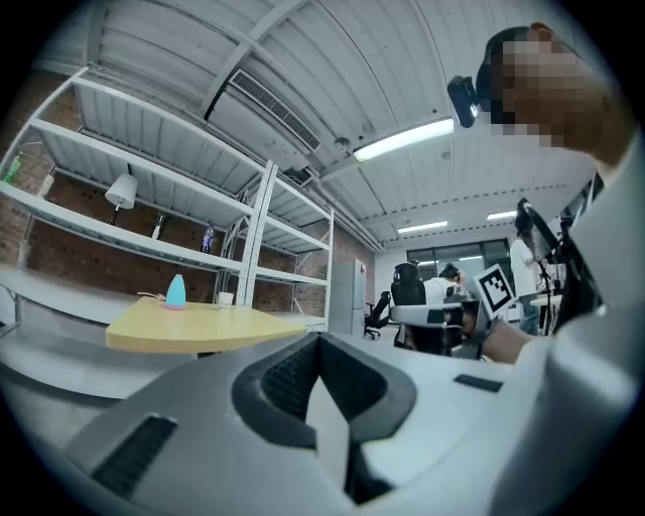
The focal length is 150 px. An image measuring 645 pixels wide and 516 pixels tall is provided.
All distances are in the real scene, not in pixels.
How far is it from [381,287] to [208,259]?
522.8cm

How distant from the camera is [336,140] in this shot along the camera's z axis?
148.4cm

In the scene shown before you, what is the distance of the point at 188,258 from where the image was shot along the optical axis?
0.705m

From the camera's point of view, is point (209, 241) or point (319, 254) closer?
point (209, 241)

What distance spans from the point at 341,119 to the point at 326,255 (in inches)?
88.53

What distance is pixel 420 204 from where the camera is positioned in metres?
3.001

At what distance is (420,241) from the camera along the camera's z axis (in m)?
4.658

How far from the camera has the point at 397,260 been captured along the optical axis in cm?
500.5

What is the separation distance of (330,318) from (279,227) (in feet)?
6.398

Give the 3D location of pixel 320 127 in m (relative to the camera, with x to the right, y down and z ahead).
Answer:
(-0.006, -1.718, 1.632)

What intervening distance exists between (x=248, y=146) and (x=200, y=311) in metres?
2.025

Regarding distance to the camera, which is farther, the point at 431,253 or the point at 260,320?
the point at 431,253

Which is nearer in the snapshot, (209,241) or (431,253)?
(209,241)

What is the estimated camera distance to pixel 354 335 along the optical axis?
7.645 feet

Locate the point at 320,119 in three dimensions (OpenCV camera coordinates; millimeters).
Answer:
(-6, -1750, 1519)

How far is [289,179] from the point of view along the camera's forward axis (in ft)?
7.058

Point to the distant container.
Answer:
(175, 292)

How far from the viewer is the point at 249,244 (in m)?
1.027
